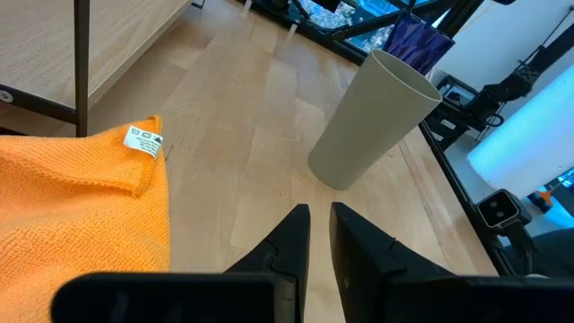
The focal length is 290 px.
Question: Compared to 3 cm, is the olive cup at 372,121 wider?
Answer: yes

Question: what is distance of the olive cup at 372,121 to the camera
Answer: Around 26.0 cm.

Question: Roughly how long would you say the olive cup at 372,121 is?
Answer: I'd put the olive cup at 372,121 at 14.6 cm.

